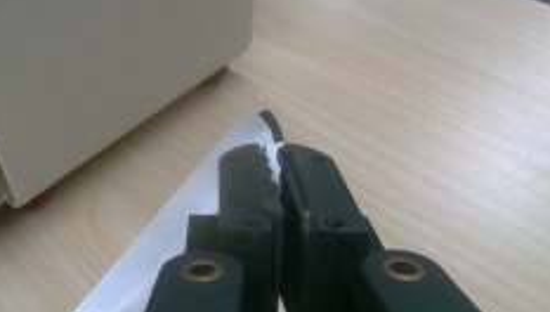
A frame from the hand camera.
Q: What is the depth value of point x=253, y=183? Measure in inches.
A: About 3.6in.
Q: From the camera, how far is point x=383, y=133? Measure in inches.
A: About 10.9in.
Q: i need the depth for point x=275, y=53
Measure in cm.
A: About 32.1cm.
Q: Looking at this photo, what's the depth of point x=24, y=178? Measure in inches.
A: About 7.5in.
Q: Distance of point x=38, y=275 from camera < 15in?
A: Yep.
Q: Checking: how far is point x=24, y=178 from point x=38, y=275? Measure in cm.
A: About 3.9cm.
